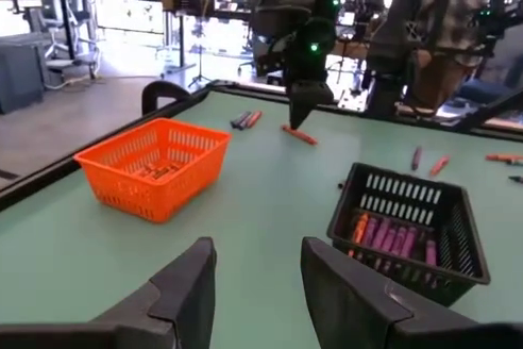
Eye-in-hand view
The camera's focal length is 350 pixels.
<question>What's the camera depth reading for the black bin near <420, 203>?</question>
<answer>Approximately 383 mm.</answer>
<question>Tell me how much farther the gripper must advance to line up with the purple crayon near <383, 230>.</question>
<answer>Approximately 234 mm.</answer>
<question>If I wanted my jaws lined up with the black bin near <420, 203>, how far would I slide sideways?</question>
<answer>Right: 206 mm.</answer>
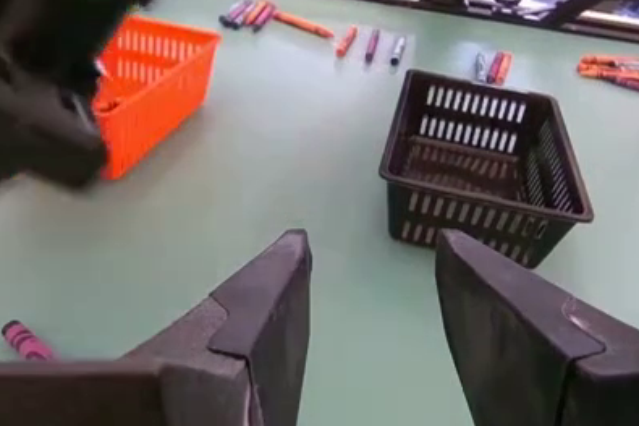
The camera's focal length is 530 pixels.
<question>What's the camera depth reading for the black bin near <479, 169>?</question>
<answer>Approximately 423 mm.</answer>
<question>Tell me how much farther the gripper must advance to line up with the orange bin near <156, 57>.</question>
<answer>Approximately 356 mm.</answer>
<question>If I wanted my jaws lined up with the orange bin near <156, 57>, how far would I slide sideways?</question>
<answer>Left: 157 mm.</answer>
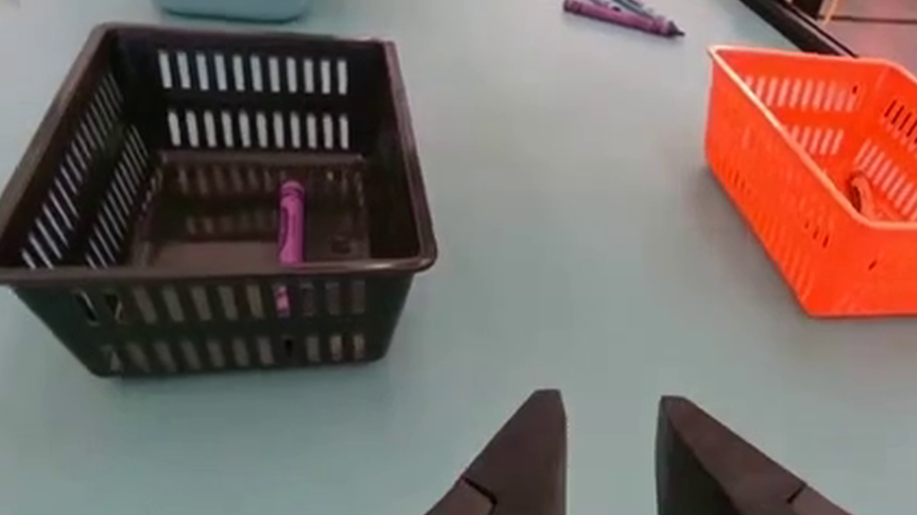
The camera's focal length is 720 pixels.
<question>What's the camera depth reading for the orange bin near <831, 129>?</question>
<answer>Approximately 384 mm.</answer>
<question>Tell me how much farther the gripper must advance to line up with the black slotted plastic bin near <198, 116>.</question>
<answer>Approximately 208 mm.</answer>
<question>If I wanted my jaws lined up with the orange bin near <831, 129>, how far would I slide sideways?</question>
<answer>Right: 141 mm.</answer>
